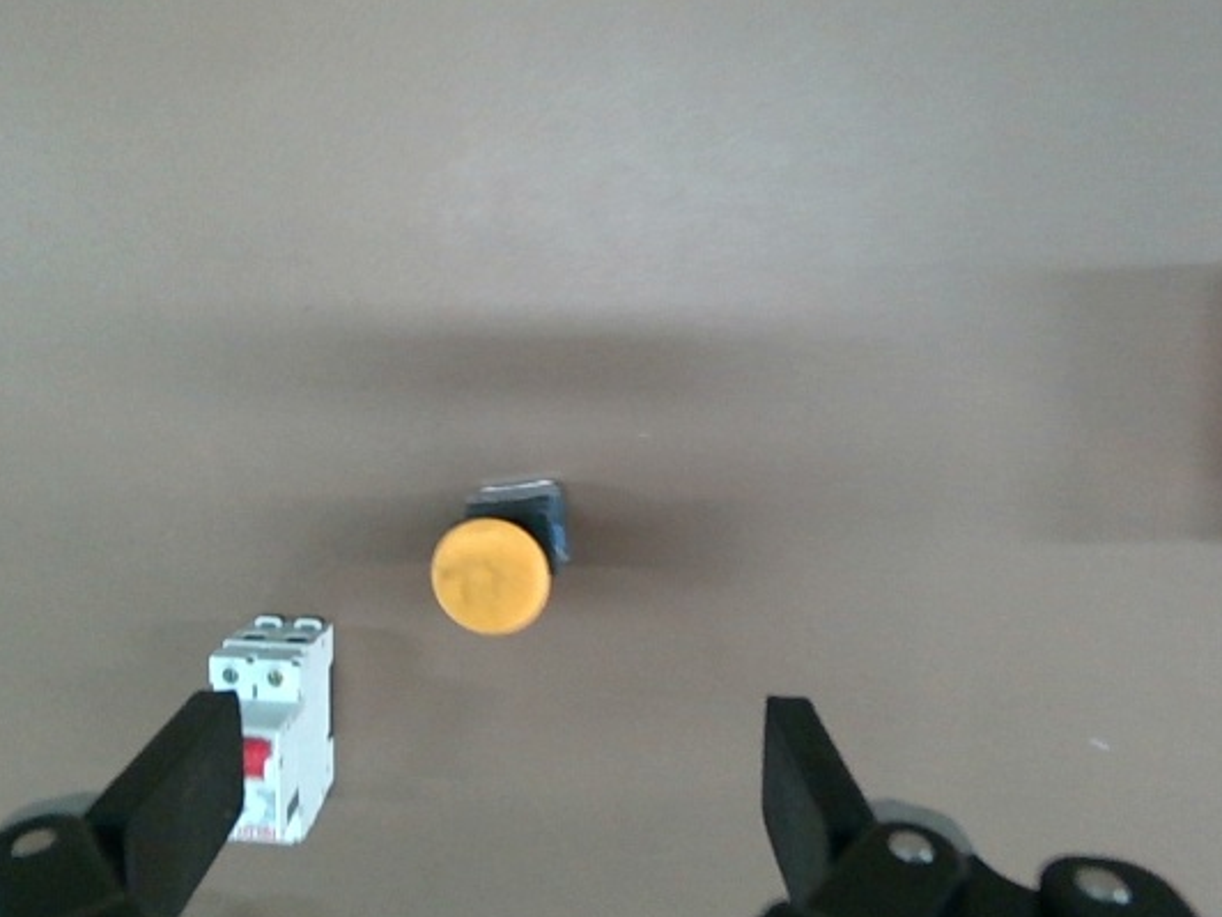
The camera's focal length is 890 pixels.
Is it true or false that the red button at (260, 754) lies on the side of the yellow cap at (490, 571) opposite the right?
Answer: True.
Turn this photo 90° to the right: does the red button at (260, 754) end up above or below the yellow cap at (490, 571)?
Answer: Above.
